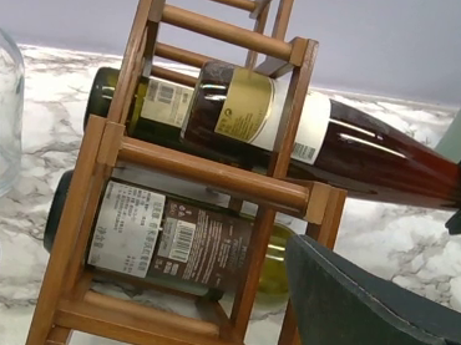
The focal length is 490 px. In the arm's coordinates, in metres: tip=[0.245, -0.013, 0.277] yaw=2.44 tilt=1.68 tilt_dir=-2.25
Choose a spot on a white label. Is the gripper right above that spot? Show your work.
White label: at (131, 209)
Where the gripper would land: below the picture
Error right in the picture ≈ 0.018 m
Error up in the picture ≈ 0.157 m
Picture right, in the arm's axes = (cos(yaw), sin(yaw)) = (cos(2.44), sin(2.44)) = (-0.764, 0.645)
Picture up, in the arm's axes = (-sin(yaw), cos(yaw)) = (-0.645, -0.764)
Move = error right × picture right + error up × picture up = 0.018 × (-0.764, 0.645) + 0.157 × (-0.645, -0.764) = (-0.115, -0.108) m
Target = tip + move = (0.245, -0.013) + (-0.115, -0.108) = (0.130, -0.121) m
Distance to move = √((-0.115)² + (-0.108)²) = 0.158 m
Lined up (within 0.02 m)? 0.158 ≥ 0.02, so no
